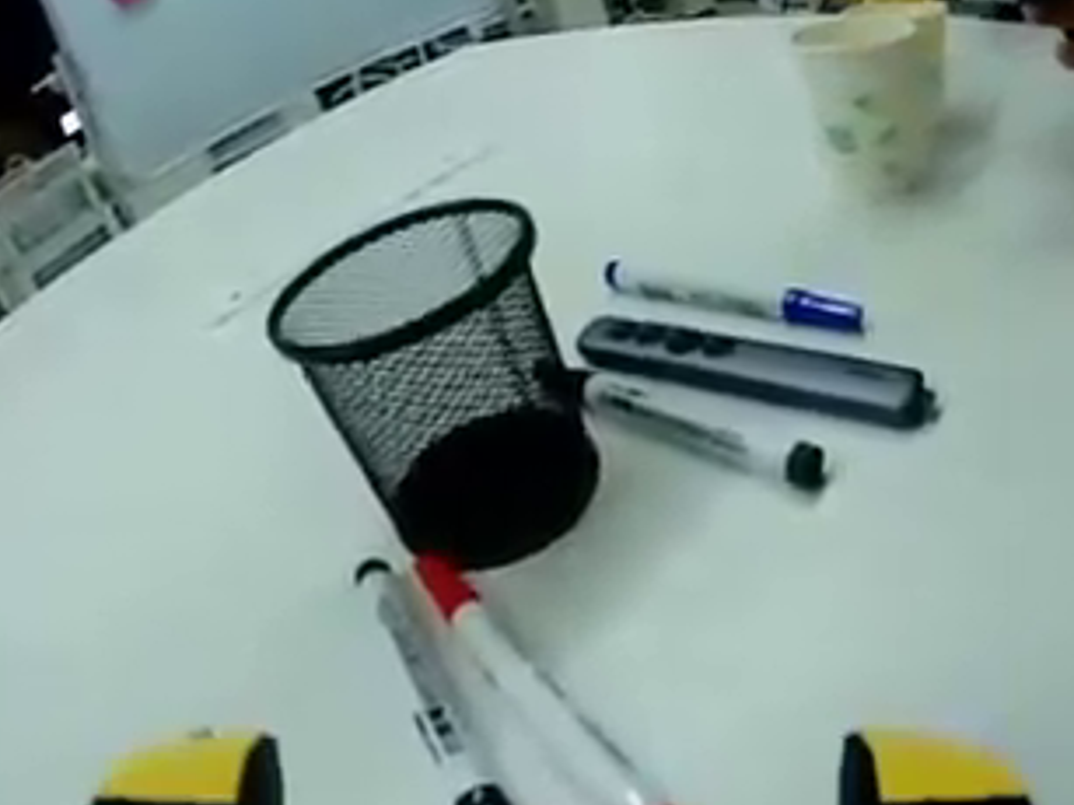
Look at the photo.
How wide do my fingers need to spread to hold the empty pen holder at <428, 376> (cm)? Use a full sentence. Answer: The real width of the empty pen holder at <428, 376> is roughly 7.3 cm.
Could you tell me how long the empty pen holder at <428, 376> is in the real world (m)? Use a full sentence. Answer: At full length, the empty pen holder at <428, 376> measures close to 0.128 m.
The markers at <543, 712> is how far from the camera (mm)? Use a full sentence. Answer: From the lens, the markers at <543, 712> is about 182 mm away.
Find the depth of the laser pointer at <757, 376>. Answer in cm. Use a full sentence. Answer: The laser pointer at <757, 376> appears at a camera distance of 26.8 cm.
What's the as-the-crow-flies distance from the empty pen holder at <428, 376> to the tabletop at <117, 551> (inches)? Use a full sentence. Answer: A string stretched from the empty pen holder at <428, 376> to the tabletop at <117, 551> would measure 9.4 in.
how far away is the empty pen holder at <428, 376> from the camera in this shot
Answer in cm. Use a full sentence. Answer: The empty pen holder at <428, 376> has a depth from the camera of 20.1 cm.
